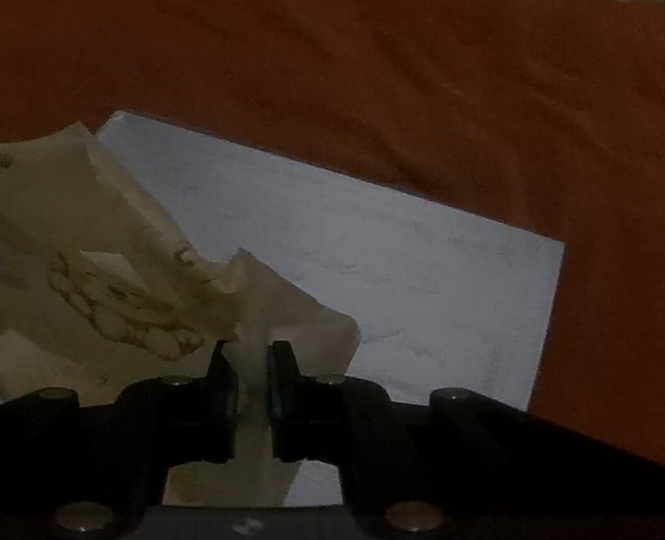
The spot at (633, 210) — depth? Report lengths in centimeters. 39.1 centimeters
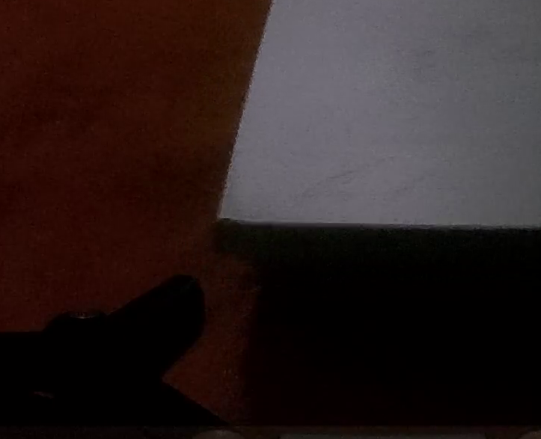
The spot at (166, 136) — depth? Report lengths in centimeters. 54.5 centimeters
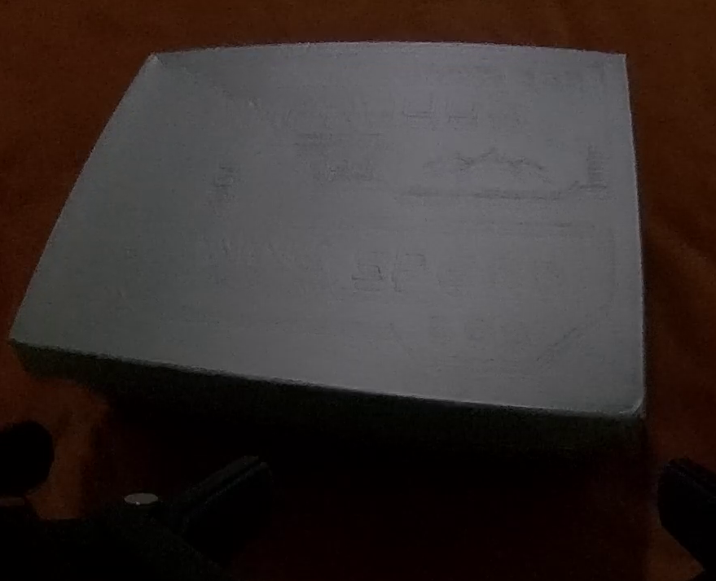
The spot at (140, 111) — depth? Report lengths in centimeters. 44.6 centimeters
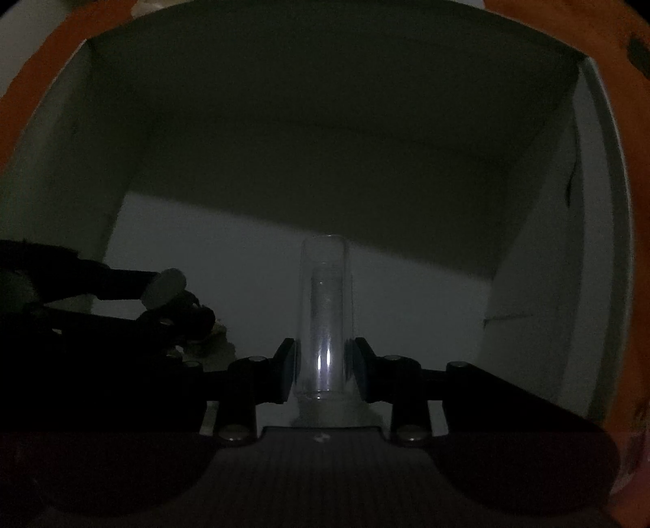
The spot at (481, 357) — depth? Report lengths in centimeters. 17.1 centimeters
